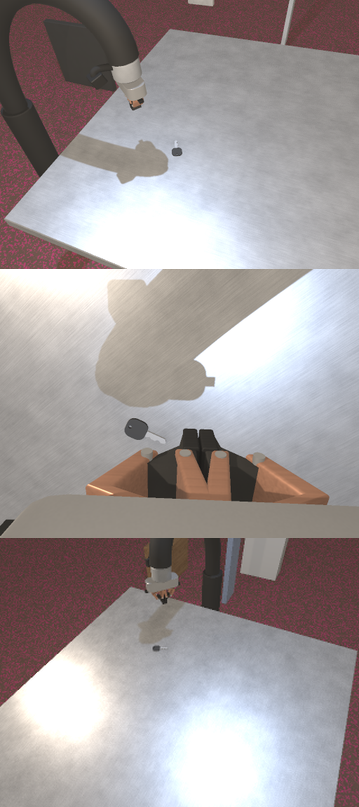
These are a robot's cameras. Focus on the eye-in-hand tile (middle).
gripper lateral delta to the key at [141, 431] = Left 2.2 inches.
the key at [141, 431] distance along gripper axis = 5.1 inches.
